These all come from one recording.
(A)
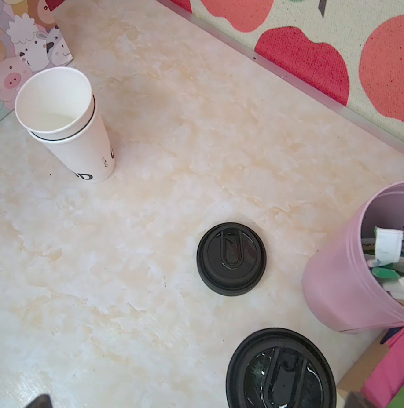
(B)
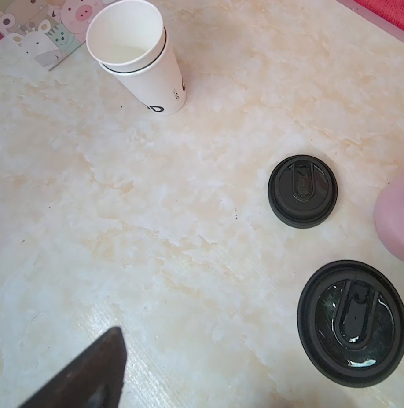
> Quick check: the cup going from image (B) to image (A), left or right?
left
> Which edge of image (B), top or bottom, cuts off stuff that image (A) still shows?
top
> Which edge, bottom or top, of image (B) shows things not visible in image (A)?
bottom
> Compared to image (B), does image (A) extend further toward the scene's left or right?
right
